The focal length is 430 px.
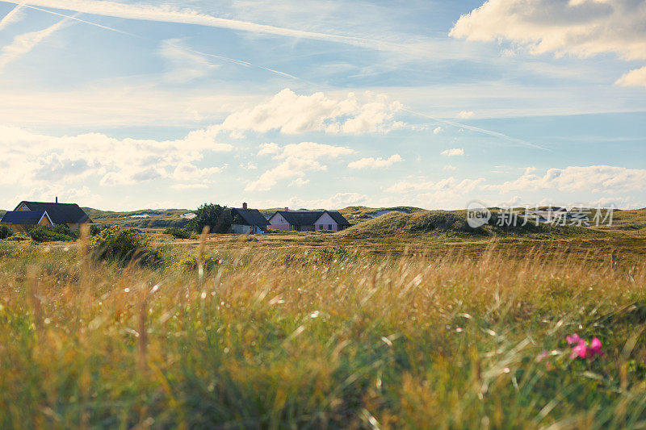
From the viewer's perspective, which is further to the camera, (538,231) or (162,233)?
(162,233)

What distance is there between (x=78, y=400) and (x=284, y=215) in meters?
69.0

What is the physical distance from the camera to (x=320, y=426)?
2.96 metres

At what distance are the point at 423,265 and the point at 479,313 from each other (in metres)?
2.76

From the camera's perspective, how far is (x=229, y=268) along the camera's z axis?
33.9 ft

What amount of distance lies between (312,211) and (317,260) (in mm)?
62800

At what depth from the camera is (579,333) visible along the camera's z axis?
17.6ft

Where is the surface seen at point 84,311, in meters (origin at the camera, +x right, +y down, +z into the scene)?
(-2.75, 1.12, 5.00)

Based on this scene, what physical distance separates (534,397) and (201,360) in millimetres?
2587

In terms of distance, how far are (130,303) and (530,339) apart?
4.63 m

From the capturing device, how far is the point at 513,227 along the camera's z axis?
105 feet

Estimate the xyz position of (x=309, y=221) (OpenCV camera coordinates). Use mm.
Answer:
(-2226, 1079, 72500)

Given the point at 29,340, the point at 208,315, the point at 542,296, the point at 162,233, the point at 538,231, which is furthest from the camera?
the point at 162,233

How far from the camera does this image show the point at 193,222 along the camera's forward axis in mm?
55375

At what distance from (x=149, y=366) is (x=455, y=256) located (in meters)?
13.8

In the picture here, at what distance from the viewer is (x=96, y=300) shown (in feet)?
18.1

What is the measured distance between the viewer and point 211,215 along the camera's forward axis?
56219mm

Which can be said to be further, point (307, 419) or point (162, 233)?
point (162, 233)

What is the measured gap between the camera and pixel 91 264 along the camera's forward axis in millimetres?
10000

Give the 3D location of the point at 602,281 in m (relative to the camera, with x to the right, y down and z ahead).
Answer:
(4.70, 1.13, 7.30)

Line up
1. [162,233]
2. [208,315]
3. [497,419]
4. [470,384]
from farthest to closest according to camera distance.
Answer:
[162,233], [208,315], [470,384], [497,419]

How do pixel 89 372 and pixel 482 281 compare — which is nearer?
pixel 89 372

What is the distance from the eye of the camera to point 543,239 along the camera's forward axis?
28359mm
